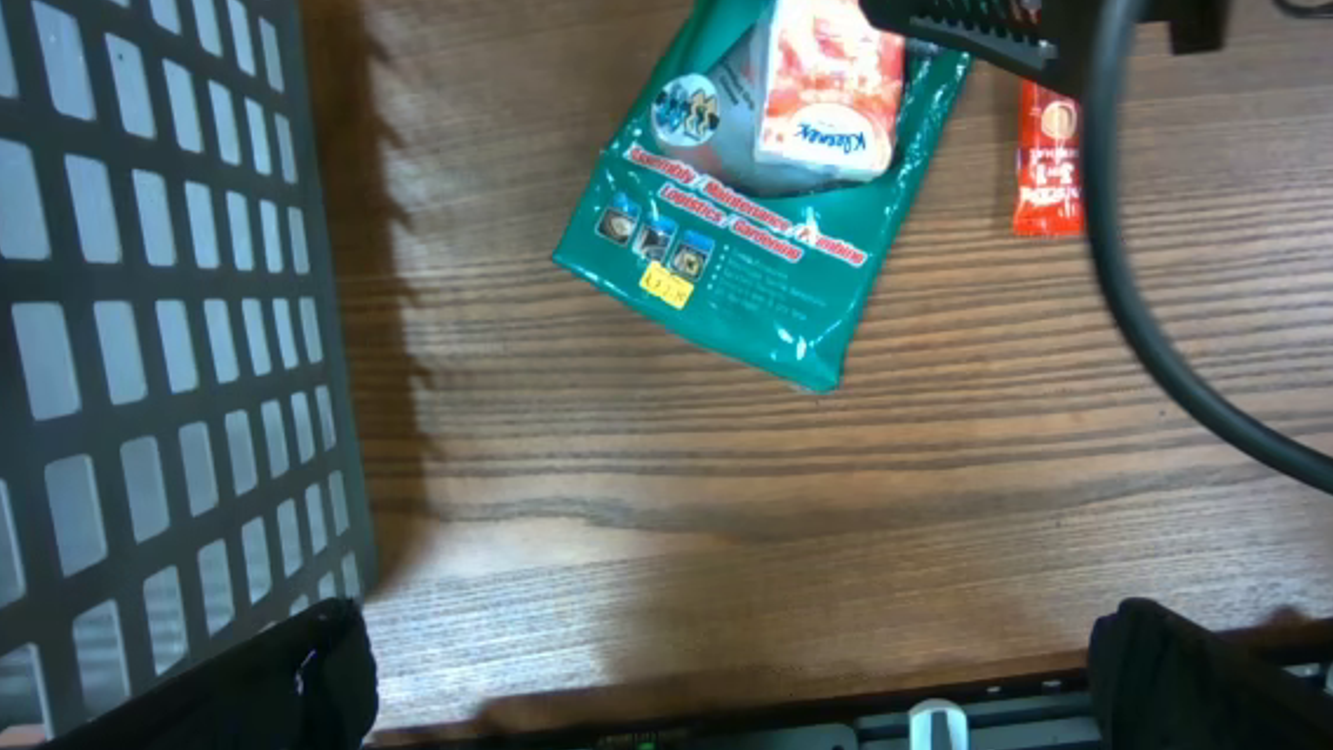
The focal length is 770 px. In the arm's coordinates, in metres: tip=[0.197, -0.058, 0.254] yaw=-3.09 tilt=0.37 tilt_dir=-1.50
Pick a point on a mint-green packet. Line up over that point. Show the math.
Mint-green packet: pixel (737, 250)
Spot straight below the gripper: (742, 392)
Offset right in the image: about -0.003 m
Offset up in the image: about 0.065 m
Image right, in the arm's axes = (cos(yaw), sin(yaw)) = (cos(-3.09), sin(-3.09)) = (-0.999, -0.052)
Image up, in the arm's axes = (-sin(yaw), cos(yaw)) = (0.052, -0.999)
Move = offset right * image right + offset up * image up = -0.003 * (-0.999, -0.052) + 0.065 * (0.052, -0.999) = (0.006, -0.065) m
New position = tip + move = (0.197, -0.058) + (0.006, -0.065) = (0.203, -0.123) m
Length of the move = sqrt(0.006^2 + (-0.065)^2) = 0.065 m
Lined up before moving (within 0.02 m)? 0.065 >= 0.02, so no
